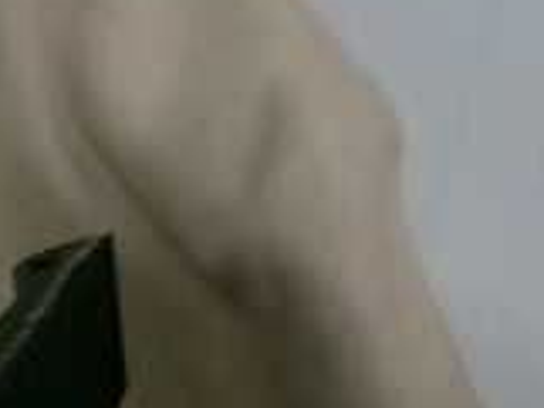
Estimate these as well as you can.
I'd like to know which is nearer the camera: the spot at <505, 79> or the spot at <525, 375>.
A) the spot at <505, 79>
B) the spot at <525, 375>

B

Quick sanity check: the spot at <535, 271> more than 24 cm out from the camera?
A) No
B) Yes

A

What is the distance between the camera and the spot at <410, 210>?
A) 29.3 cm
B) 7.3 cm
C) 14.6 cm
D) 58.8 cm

C

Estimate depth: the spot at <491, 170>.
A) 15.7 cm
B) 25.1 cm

A

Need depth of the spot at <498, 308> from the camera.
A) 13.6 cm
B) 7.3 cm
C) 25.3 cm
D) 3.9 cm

A

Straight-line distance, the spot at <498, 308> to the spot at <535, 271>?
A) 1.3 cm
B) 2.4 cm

A

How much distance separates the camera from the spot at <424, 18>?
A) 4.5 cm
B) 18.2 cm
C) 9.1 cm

B

